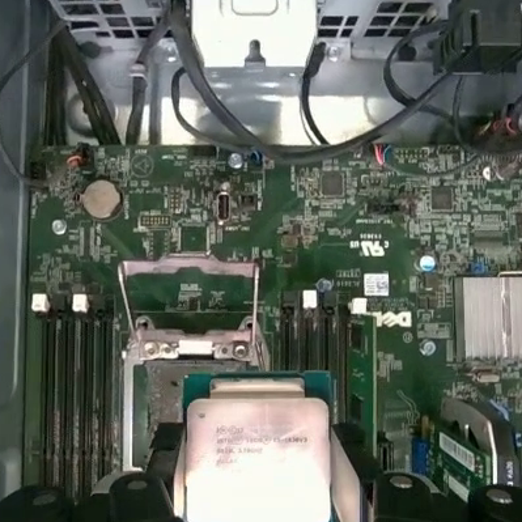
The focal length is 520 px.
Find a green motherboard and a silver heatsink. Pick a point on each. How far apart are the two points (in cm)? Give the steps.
Green motherboard: at (364, 249), depth ≈ 27.4 cm
Silver heatsink: at (503, 313), depth ≈ 25.9 cm
Difference in the image plane ≈ 7.4 cm
Depth difference = 27.4 - 25.9 = 1.5 cm
Total distance = √(difference in the image plane² + depth difference²) = √(7.4² + 1.5²) = 7.6 cm
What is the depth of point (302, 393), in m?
0.160
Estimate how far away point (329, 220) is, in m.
0.276
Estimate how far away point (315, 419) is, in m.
0.154
